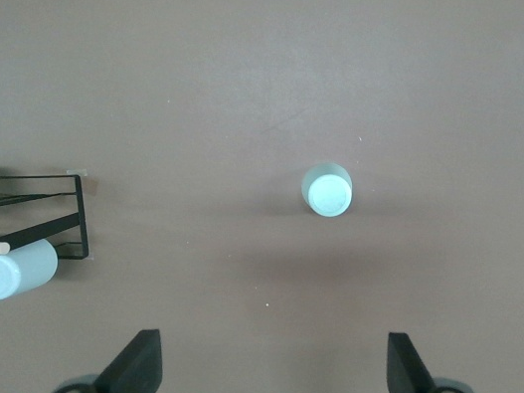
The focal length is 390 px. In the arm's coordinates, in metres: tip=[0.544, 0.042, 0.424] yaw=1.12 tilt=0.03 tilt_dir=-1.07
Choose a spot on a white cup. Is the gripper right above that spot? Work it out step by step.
White cup: pixel (13, 274)
Where the gripper would land: (299, 200)
Error right in the image: about -0.338 m
Error up in the image: about -0.062 m
Image right, in the arm's axes = (cos(yaw), sin(yaw)) = (cos(1.12), sin(1.12)) = (0.436, 0.900)
Image up, in the arm's axes = (-sin(yaw), cos(yaw)) = (-0.900, 0.436)
Move = error right * image right + error up * image up = -0.338 * (0.436, 0.900) + (-0.062) * (-0.900, 0.436) = (-0.092, -0.331) m
Goal = tip + move = (0.544, 0.042) + (-0.092, -0.331) = (0.452, -0.289) m
Distance to move = sqrt((-0.092)^2 + (-0.331)^2) = 0.344 m
Lined up (within 0.02 m)? 0.344 >= 0.02, so no
